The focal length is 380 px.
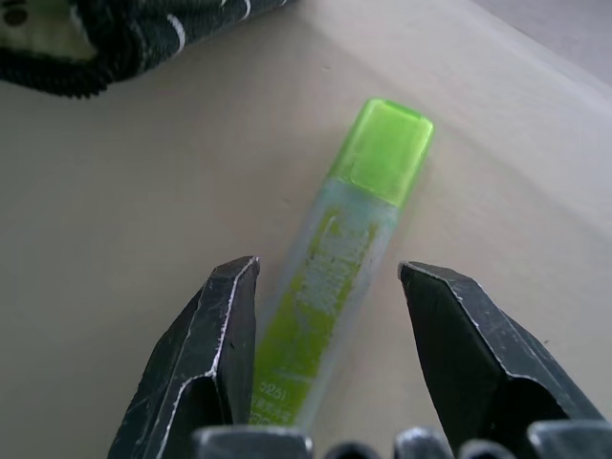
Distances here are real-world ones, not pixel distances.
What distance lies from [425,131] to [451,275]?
0.187 ft

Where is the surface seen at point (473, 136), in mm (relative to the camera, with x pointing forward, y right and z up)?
(144, 67, 36)

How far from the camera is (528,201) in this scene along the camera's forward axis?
0.137 meters

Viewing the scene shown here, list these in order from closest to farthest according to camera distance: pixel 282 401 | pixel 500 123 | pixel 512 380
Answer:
pixel 512 380 → pixel 282 401 → pixel 500 123

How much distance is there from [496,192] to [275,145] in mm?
82

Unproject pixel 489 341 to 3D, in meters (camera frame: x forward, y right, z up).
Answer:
(0.063, 0.032, -0.019)

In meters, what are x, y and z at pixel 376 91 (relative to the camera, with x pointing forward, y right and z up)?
(0.147, 0.029, 0.054)

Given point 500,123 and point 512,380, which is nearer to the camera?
point 512,380

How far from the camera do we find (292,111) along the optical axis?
0.138 metres

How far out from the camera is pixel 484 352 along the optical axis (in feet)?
0.205

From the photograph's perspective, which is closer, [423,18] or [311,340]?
[311,340]

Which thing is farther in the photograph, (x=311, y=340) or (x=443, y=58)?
(x=443, y=58)

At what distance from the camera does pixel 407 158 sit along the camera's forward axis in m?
0.115

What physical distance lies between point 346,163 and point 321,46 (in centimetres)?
6.4

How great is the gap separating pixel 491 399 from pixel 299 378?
47 millimetres

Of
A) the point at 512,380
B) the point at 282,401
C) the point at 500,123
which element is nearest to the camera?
the point at 512,380

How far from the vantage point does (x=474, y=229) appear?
0.130 m

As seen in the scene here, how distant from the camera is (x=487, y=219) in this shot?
5.21 inches

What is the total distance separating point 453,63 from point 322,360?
0.132 m

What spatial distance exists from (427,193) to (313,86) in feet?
0.193

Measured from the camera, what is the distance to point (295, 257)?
0.349 ft

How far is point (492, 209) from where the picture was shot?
0.439 ft

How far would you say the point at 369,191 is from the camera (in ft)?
0.363
